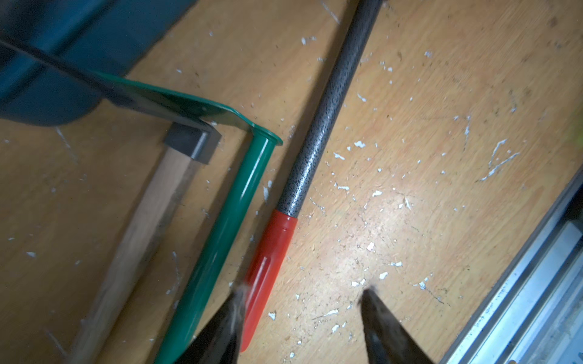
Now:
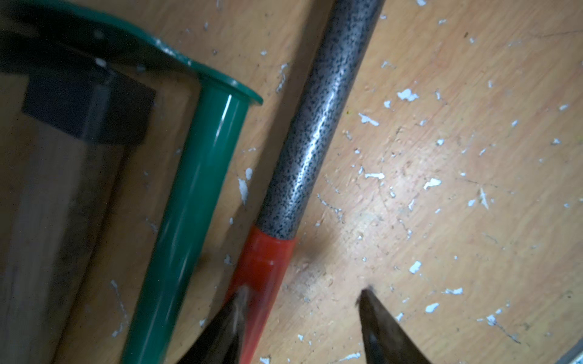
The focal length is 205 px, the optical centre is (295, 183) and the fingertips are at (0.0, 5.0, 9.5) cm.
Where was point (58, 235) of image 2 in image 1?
[162, 210]
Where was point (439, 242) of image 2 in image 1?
[384, 230]
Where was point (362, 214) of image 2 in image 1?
[337, 210]
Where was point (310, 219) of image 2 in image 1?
[305, 213]
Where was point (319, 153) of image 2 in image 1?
[312, 170]
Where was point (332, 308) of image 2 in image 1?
[318, 275]
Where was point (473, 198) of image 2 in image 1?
[401, 203]
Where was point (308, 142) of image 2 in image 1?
[306, 163]
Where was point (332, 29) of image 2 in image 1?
[319, 110]
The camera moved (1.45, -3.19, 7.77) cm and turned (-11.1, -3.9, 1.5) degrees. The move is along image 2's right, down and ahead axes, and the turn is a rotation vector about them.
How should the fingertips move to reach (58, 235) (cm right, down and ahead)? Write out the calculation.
Match in image 1: (162, 210)
Lens distortion: small
With the camera's turn undone = (162, 210) rotated by (11.1, 3.9, -1.5) degrees = (182, 173)
Parallax in x = 182 - 58 = 124 px
Pixels from centre = 182 - 295 = -113 px
Depth = (focal length * move right - pixels from centre * move ahead) / parallax = (205 * 1.45 - (-113) * 7.77) / 124 = (297.25 - (-878.01)) / 124 = 1175.26 / 124 = 9.5 cm
Right of the camera = (x - centre x) * depth / focal length = (58 - 295) * 9.5 / 205 = -11.0 cm
Down from the camera = (y - centre y) * depth / focal length = (235 - 183) * 9.5 / 205 = 2.4 cm
Offset = (right, down, depth) - fingertips = (-11.0, 2.4, 9.5) - (0.0, 5.0, 9.5) = (-11.0, -2.6, 0.0) cm
Is that point where the fingertips would close? no
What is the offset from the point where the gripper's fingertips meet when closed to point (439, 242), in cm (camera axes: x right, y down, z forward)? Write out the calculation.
Match in image 1: (384, 230)
Lens distortion: small
With the camera's turn undone = (384, 230) rotated by (11.1, 3.9, -1.5) degrees = (399, 188)
Parallax in y = 188 - 242 = -54 px
Pixels from centre = 188 - 183 = 5 px
Depth = (focal length * move down - pixels from centre * move ahead) / parallax = (205 * (-3.19) - 5 * 7.77) / (-54) = (-653.95 - 38.85) / (-54) = -692.8 / (-54) = 12.8 cm
Right of the camera ~ 9.0 cm
Down from the camera ~ 3.5 cm
Offset = (right, down, depth) - fingertips = (9.0, 3.5, 12.8) - (0.0, 5.0, 9.5) = (9.0, -1.5, 3.3) cm
Is that point where the fingertips would close? no
